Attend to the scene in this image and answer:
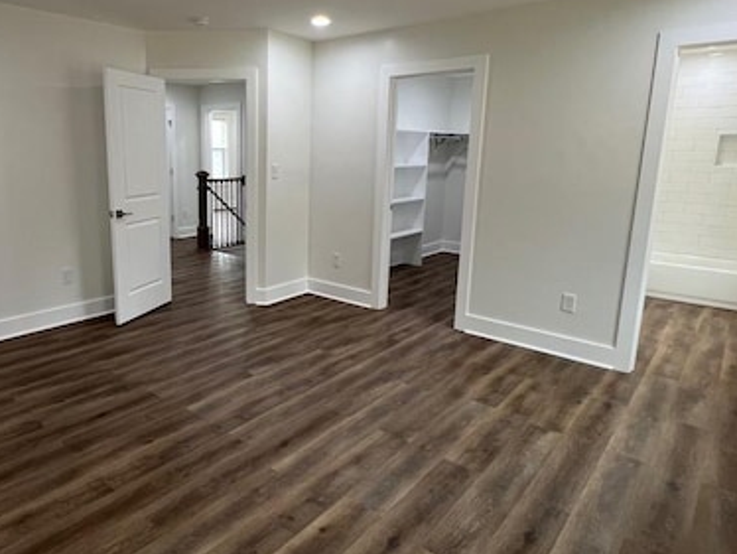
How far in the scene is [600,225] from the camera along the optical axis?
369 centimetres

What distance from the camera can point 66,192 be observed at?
3.55 m

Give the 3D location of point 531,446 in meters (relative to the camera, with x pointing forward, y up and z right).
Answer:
(2.76, -0.83, 0.75)

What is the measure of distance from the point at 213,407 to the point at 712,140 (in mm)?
5542

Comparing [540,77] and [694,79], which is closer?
[540,77]

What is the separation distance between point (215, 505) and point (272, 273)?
284 centimetres

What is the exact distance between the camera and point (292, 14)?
3604 millimetres

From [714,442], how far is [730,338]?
6.71 feet

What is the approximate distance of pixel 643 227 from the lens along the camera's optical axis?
3544 mm

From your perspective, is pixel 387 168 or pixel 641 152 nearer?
pixel 641 152

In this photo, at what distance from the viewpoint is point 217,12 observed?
3.43 meters

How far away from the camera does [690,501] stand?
2472 mm

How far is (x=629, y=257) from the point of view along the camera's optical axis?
11.9ft

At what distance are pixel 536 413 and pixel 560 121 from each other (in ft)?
6.43

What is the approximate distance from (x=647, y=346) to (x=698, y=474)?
178 cm

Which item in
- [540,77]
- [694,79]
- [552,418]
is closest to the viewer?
[552,418]

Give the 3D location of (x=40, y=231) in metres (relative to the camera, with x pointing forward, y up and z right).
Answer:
(3.45, 0.35, -2.58)

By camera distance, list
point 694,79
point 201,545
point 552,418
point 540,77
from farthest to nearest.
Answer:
point 694,79, point 540,77, point 552,418, point 201,545

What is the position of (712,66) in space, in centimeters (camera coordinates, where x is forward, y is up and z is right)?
(554, 210, 324)

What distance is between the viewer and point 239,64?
4062 millimetres

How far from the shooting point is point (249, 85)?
4144 millimetres

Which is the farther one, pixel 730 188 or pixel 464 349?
pixel 730 188

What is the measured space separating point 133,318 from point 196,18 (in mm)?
2481
